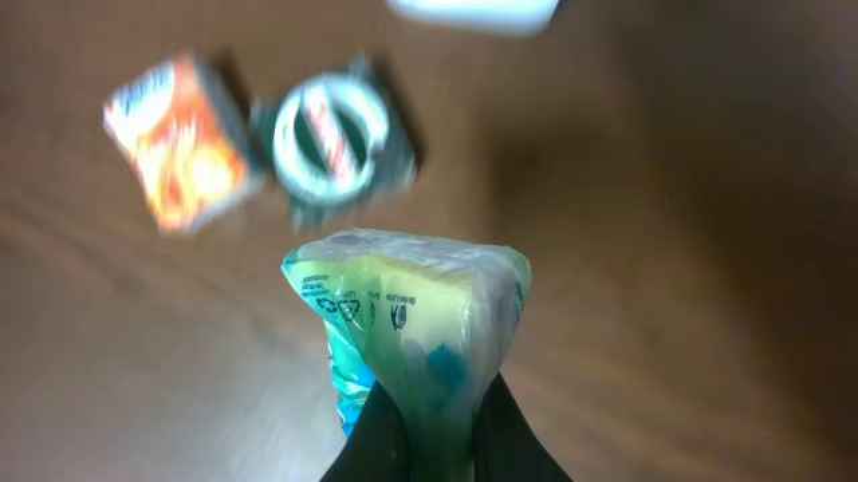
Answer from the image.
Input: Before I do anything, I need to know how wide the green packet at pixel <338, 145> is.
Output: 7 cm
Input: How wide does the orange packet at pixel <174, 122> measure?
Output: 6 cm
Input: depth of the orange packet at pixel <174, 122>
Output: 21 cm
